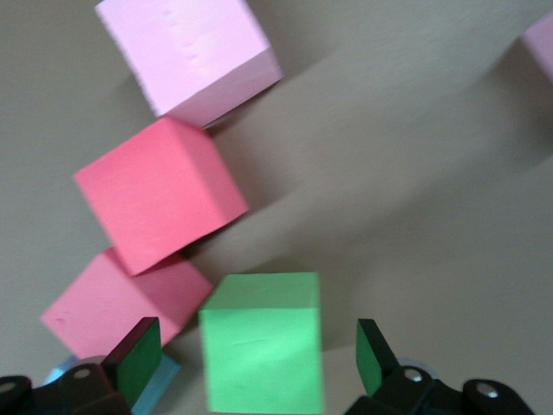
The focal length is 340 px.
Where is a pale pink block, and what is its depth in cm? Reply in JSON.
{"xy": [91, 317], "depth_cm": 18.4}
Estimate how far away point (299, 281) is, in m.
0.21
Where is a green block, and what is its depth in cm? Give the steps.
Location: (260, 320)
Endpoints: (203, 347), (320, 341)
Span in the image = sqrt((320 - 203)^2 + (347 - 341)^2) = 117 px
Real span: about 6.2 cm
Depth = focal length * real span / span in the image = 340 * 6.2 / 117 = 18.0 cm
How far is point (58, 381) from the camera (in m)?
0.10
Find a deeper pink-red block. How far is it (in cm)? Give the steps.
Location: (162, 190)
Endpoints: (130, 138), (190, 241)
Span in the image = sqrt((190 - 130)^2 + (241 - 138)^2) = 119 px
Real span: about 6.0 cm
Depth = focal length * real span / span in the image = 340 * 6.0 / 119 = 17.1 cm
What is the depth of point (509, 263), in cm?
21.4
